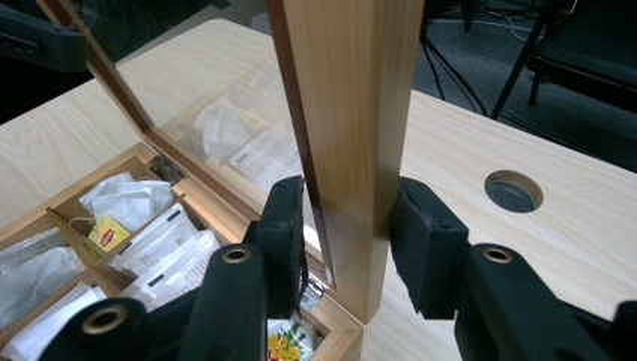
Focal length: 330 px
I'd like the distance from the camera to the spot at pixel (132, 173).
(A) 260 millimetres (B) 157 millimetres (C) 434 millimetres (D) 94 millimetres
A
What's the camera's distance to the spot at pixel (514, 115)?
(A) 2193 millimetres (B) 1276 millimetres (C) 432 millimetres (D) 743 millimetres
B
How big is the depth gap between the spot at pixel (492, 217) and the spot at pixel (95, 179)?
(A) 23 millimetres (B) 40 millimetres (C) 68 millimetres (D) 116 millimetres
B
What distance is the spot at pixel (169, 199) from the camera at?
(A) 481 millimetres (B) 240 millimetres (C) 965 millimetres
B
The spot at pixel (111, 110) or the spot at pixel (406, 29), farther from camera?
(A) the spot at pixel (406, 29) (B) the spot at pixel (111, 110)
B
